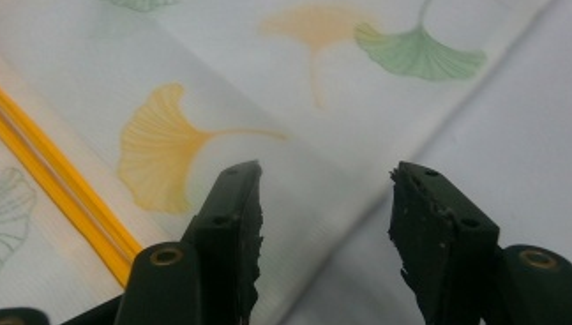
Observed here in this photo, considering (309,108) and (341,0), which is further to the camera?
(341,0)

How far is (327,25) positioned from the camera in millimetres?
178

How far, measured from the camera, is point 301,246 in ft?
0.431

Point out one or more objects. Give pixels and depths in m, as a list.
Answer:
- zipper (29, 151): 0.146 m

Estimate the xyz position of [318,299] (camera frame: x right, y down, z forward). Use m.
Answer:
(0.011, 0.045, 0.124)

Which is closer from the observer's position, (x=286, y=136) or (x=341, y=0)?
(x=286, y=136)

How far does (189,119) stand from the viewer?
154 millimetres

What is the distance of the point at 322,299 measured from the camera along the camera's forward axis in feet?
0.405

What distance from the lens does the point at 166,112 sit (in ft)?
0.508

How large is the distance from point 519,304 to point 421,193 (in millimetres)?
32

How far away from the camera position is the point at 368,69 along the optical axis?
0.166 m

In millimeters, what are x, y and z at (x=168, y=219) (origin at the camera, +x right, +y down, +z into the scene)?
(-41, 20, 135)

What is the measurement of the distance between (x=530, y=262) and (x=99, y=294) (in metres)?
0.121

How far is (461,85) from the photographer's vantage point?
0.163 metres

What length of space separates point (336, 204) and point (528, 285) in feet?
0.261

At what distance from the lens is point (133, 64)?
0.544ft

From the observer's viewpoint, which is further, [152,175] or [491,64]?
[491,64]
